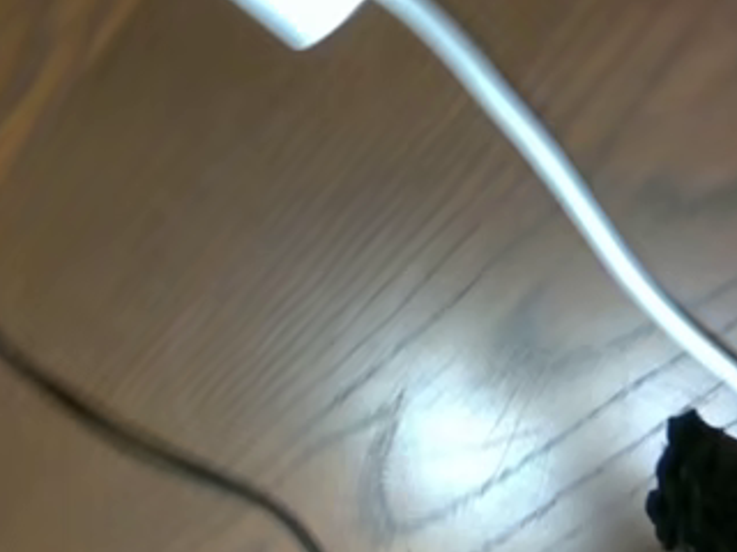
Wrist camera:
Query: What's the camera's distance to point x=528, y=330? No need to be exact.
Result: About 30 cm.
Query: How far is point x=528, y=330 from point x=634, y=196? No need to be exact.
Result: About 6 cm.
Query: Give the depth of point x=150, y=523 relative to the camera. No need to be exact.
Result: About 33 cm.
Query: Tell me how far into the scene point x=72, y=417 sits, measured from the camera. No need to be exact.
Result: About 31 cm.
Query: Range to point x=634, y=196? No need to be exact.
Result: About 28 cm.
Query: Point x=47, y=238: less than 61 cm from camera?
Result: Yes.
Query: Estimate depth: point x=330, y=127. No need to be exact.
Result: About 27 cm.
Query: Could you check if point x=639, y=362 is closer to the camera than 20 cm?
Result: No.
